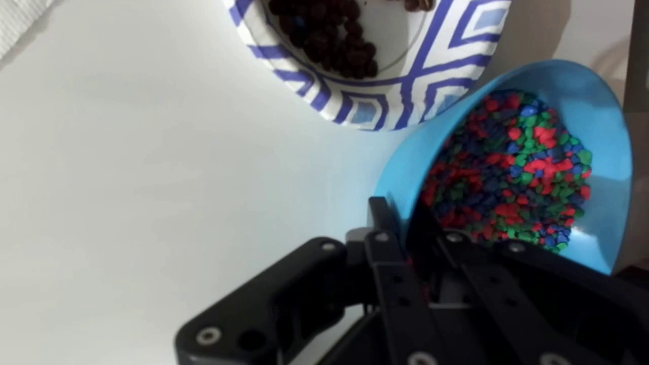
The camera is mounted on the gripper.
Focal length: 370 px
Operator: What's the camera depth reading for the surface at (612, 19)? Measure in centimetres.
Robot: 28.8
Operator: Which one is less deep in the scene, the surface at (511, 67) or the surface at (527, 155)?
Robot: surface at (527, 155)
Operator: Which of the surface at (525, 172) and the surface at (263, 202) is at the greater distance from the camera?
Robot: surface at (525, 172)
